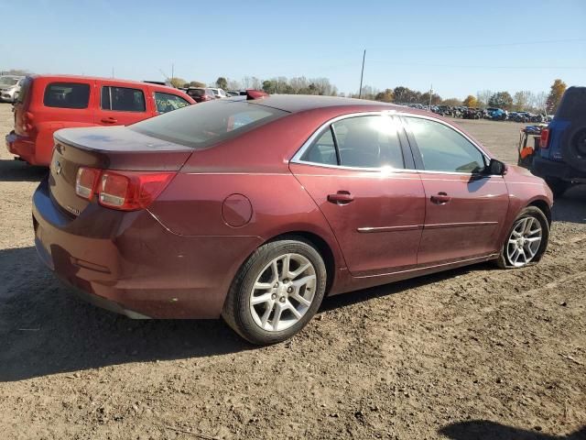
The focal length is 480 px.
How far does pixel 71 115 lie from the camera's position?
770 cm

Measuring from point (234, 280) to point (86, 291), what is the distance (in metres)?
0.83

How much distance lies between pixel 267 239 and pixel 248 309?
1.45ft

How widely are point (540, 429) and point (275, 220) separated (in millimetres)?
1793

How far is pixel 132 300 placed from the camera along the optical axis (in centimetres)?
265

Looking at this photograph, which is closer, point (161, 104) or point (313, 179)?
point (313, 179)

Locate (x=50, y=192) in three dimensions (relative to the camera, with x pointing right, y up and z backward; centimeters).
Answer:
(-157, 18, -313)

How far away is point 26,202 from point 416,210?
5.06 m

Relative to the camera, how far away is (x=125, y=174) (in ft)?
8.39

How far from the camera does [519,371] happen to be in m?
3.02

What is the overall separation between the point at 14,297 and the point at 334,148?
2.55 meters

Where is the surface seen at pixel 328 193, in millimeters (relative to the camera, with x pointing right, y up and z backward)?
(230, 170, -3158)

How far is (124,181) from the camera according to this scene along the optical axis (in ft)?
8.36

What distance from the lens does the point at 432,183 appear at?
150 inches

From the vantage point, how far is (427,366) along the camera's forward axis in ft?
9.92

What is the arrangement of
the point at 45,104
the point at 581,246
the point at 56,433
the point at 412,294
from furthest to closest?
1. the point at 45,104
2. the point at 581,246
3. the point at 412,294
4. the point at 56,433

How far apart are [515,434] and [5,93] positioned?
3225cm

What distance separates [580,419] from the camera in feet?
8.52

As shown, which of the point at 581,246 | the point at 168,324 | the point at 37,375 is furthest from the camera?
the point at 581,246

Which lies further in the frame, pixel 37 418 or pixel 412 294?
pixel 412 294

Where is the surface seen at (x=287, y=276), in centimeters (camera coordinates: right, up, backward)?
(-3, -36, -310)

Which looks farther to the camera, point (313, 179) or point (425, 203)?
point (425, 203)

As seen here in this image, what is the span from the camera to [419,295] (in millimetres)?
4102
